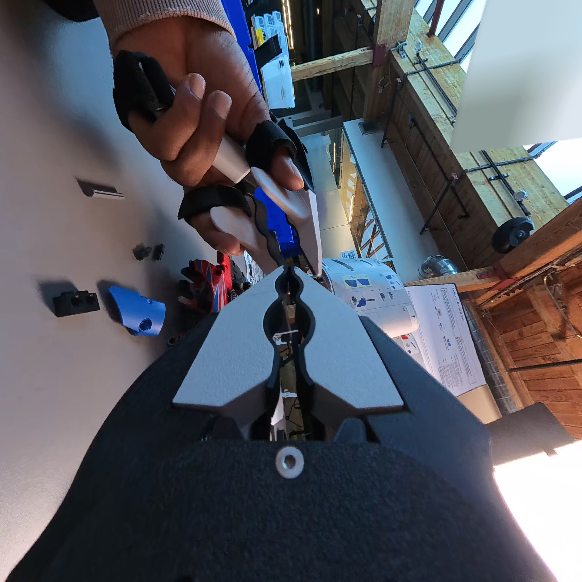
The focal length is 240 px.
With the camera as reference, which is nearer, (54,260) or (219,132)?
(54,260)

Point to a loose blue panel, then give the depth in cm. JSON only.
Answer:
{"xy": [138, 310], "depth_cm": 15.9}

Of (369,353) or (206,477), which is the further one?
(369,353)

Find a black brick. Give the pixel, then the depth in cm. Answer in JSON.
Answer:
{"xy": [75, 302], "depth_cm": 12.3}

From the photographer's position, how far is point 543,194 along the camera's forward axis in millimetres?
3022

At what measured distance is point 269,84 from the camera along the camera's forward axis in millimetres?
3729

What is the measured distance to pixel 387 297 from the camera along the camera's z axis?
55.9 cm

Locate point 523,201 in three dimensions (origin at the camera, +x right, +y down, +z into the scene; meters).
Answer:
(2.849, -1.096, 2.999)

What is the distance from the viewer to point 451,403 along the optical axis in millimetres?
64

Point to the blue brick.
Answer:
[280,229]

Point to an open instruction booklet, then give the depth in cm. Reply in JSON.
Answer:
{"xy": [368, 289], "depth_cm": 55.5}

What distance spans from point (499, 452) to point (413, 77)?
18.615 feet

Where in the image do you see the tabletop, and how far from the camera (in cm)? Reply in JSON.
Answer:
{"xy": [47, 409], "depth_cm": 10.6}

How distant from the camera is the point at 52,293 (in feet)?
0.39

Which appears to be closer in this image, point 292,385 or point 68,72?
point 68,72

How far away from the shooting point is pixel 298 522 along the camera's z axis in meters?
0.04

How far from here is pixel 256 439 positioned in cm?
29.8

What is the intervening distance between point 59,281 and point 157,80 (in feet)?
0.40

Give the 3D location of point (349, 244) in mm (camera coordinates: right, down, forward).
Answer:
(1124, -895, 4727)

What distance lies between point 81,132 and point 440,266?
3833 millimetres

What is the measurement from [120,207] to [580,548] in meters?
0.77

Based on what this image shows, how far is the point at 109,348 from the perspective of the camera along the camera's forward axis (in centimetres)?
14.3
